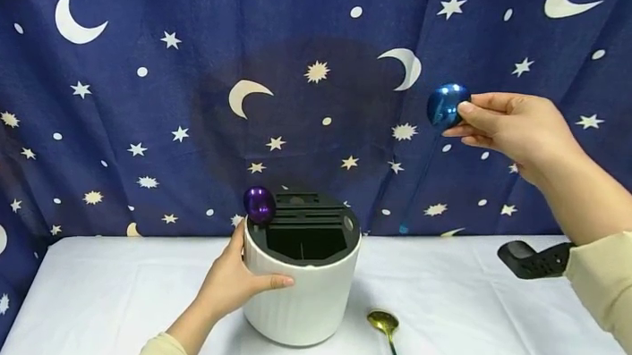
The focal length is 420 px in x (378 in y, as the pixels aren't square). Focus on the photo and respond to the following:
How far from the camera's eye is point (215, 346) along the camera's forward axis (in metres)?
0.620

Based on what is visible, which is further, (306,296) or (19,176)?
(19,176)

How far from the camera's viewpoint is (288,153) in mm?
645

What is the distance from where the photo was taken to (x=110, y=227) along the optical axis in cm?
74.4

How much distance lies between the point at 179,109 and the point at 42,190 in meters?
0.331

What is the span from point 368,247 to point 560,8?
1.551 feet

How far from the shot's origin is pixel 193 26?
0.481 meters

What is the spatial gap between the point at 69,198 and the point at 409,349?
607 millimetres

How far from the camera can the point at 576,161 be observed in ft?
1.298

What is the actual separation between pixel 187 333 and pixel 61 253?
0.423 meters

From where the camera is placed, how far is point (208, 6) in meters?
0.459

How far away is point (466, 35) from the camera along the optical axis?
0.535 meters

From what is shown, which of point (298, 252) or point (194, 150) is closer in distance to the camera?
point (298, 252)

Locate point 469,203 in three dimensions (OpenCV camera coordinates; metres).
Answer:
(0.244, 0.045, 0.790)

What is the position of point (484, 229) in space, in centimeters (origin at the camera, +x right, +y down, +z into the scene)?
(28.8, 10.1, 86.4)

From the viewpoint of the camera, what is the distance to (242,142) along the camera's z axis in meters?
0.614

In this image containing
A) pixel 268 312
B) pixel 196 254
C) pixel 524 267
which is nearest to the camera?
pixel 524 267

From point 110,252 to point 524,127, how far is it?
2.174ft

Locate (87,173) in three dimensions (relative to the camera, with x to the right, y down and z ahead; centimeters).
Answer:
(-37.9, -0.6, 64.2)

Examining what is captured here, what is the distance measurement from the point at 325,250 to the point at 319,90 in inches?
9.38

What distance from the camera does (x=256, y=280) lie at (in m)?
0.509

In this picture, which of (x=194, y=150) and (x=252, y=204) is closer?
(x=252, y=204)

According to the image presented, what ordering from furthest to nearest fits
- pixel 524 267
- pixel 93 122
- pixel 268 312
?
1. pixel 268 312
2. pixel 93 122
3. pixel 524 267
